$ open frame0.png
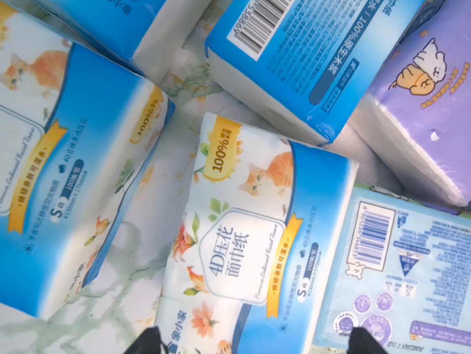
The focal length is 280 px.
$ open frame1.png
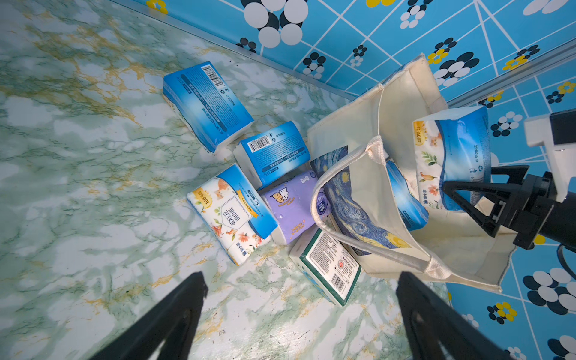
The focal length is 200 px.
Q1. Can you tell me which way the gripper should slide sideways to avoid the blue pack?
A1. Right

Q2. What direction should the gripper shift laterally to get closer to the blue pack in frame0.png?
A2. Right

